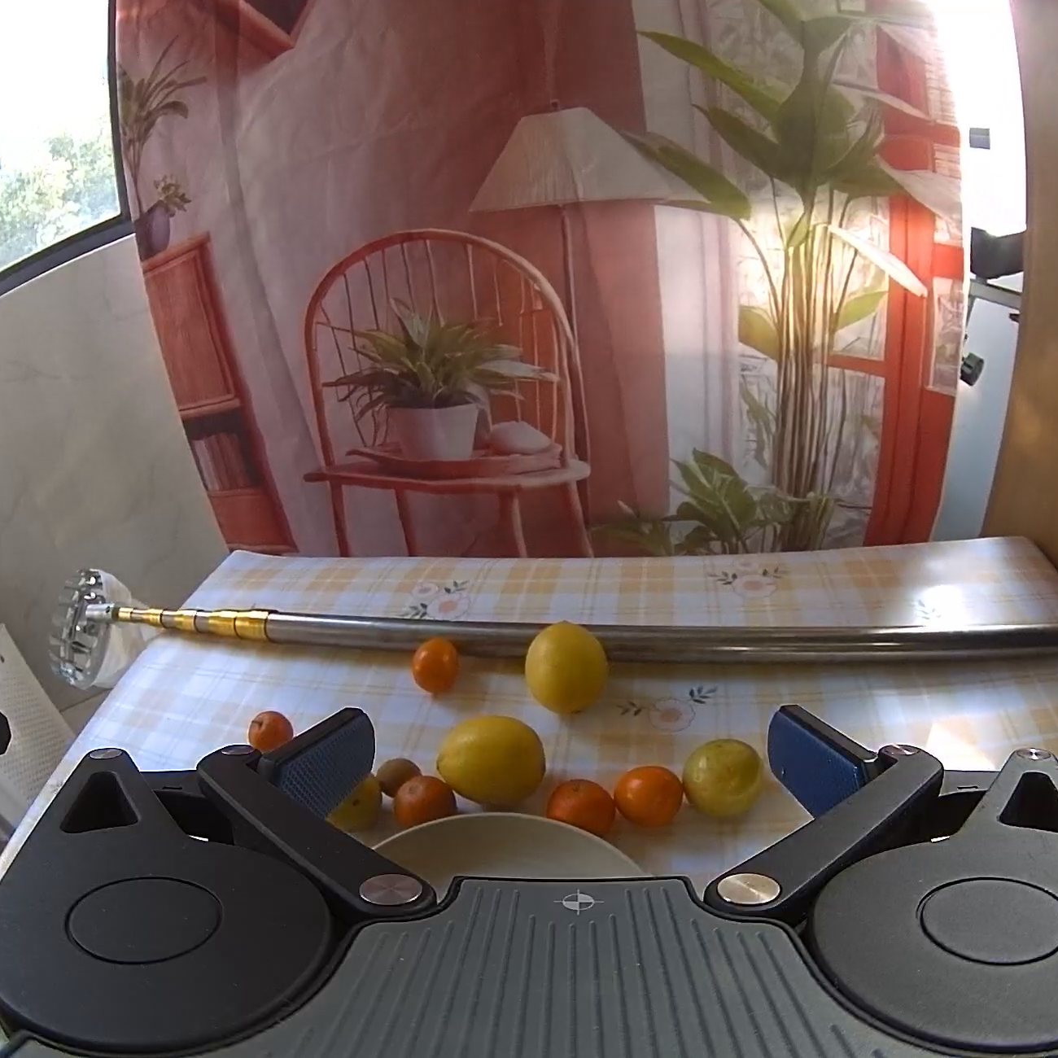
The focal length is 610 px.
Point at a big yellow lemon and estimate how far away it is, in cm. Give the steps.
Position in the image: (491, 759)
Opposite edges: (446, 736), (541, 783)
Size in pixels = √((541 - 446)² + (783 - 736)²) = 106 px
True size ≈ 6.2 cm
Depth = focal length · true size / size in pixels = 610 · 6.2 / 106 = 35.7 cm
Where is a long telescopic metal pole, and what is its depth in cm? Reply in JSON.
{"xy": [681, 639], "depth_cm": 42.9}
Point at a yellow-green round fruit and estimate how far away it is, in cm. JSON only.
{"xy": [723, 776], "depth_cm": 31.2}
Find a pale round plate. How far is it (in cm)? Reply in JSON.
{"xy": [510, 843], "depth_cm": 31.1}
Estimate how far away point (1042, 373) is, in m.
0.453
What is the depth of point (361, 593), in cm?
56.4
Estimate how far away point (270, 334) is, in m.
0.792
